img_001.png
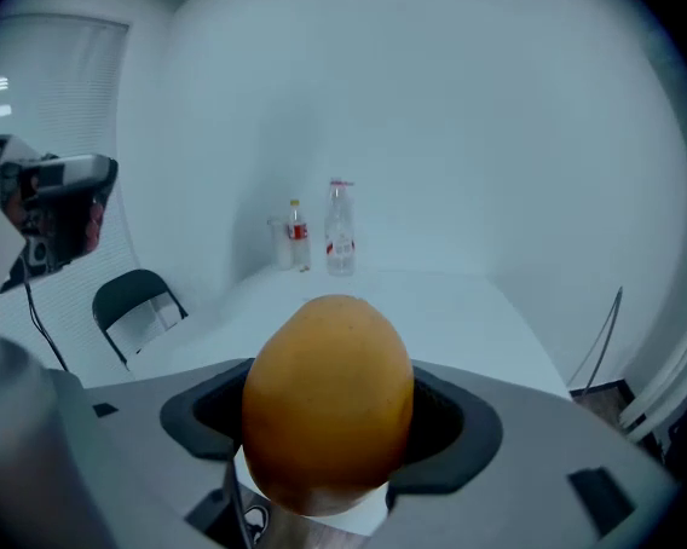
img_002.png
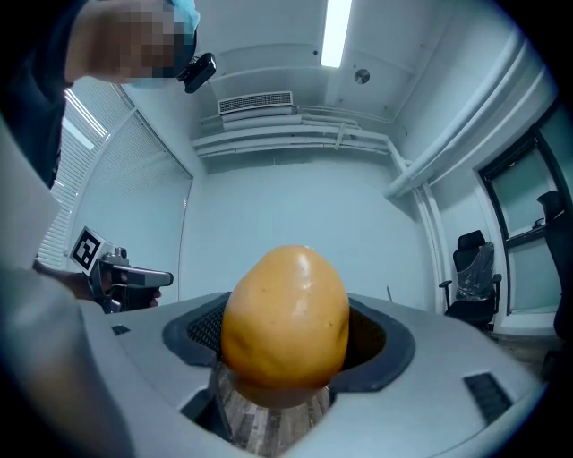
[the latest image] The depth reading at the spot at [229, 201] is 180.2 centimetres.
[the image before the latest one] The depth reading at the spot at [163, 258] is 87.5 centimetres.
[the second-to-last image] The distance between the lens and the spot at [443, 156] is 43.9 centimetres.
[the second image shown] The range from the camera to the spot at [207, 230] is 167.3 centimetres.
